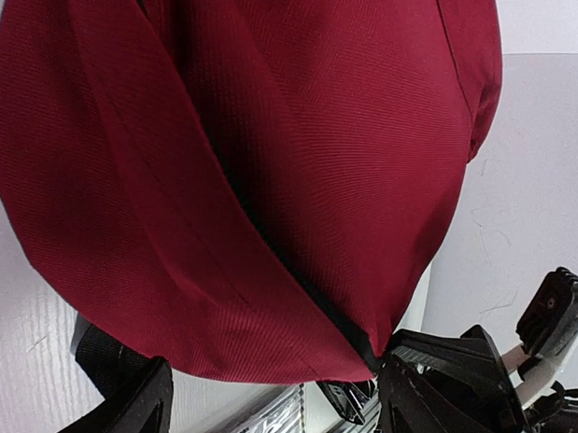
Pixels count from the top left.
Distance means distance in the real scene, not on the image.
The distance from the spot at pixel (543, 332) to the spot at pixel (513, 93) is 72.6 cm.
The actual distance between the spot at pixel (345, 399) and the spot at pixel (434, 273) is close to 48.5 cm.
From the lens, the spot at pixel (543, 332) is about 13.9 cm away.
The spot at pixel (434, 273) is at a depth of 72.7 cm.
